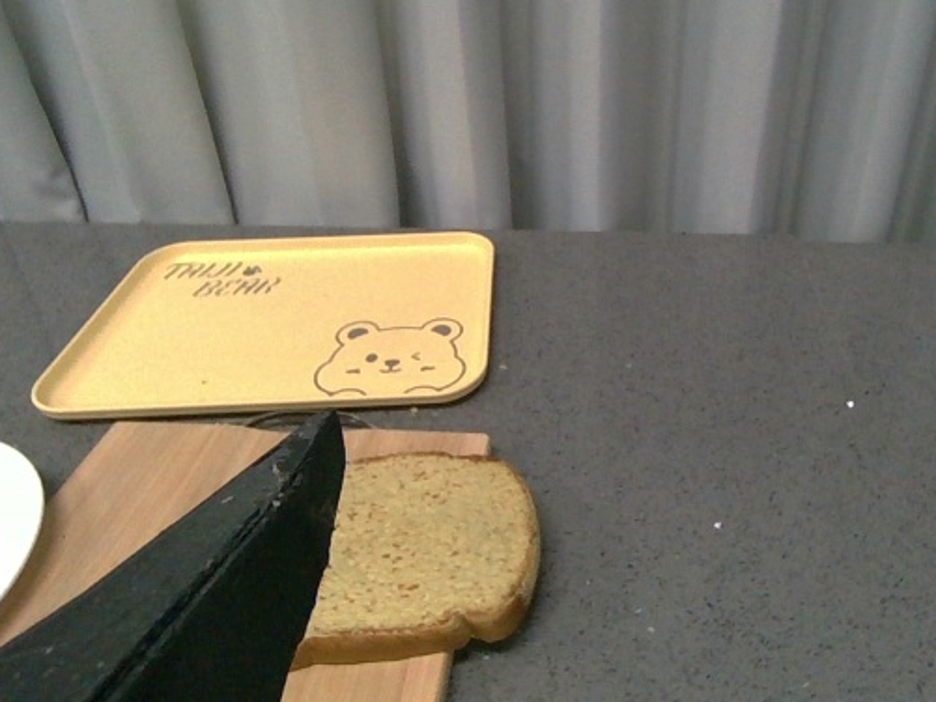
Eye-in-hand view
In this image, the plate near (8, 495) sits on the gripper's left.
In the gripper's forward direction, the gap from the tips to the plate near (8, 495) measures 205 mm.
